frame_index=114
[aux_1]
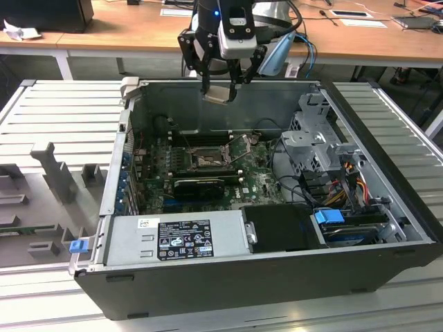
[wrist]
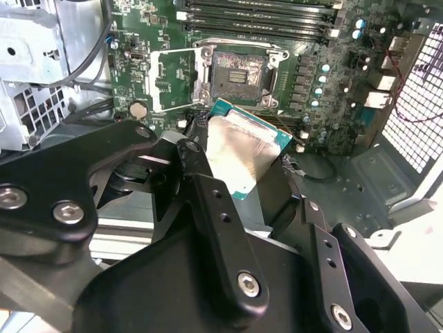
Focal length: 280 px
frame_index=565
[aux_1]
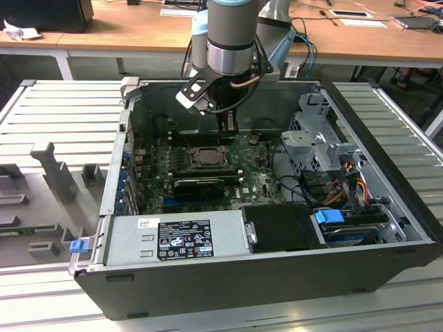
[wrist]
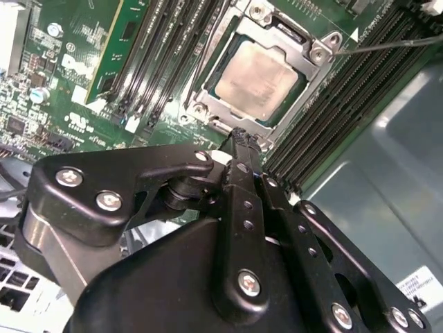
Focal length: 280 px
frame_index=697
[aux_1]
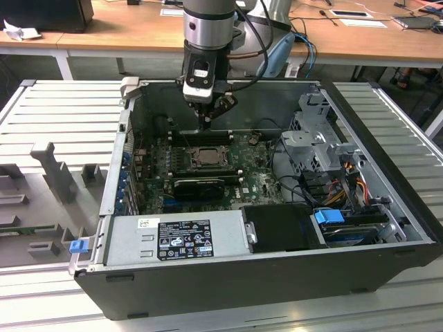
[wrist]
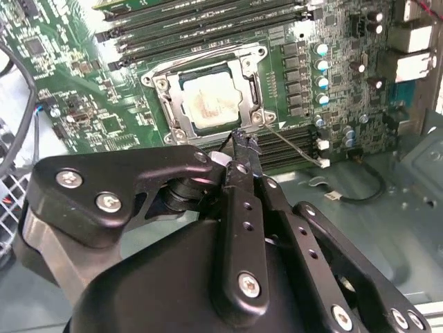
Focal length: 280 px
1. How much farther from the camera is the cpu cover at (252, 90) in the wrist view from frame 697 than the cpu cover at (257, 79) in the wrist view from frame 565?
5.0cm.
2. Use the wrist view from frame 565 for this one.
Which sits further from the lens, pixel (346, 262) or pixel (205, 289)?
Pixel (346, 262).
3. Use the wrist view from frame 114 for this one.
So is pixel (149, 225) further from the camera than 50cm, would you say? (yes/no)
No.
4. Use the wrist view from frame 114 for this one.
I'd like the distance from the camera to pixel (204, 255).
7.1cm.
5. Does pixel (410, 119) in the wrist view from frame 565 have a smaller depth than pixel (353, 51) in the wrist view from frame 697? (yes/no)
Yes.
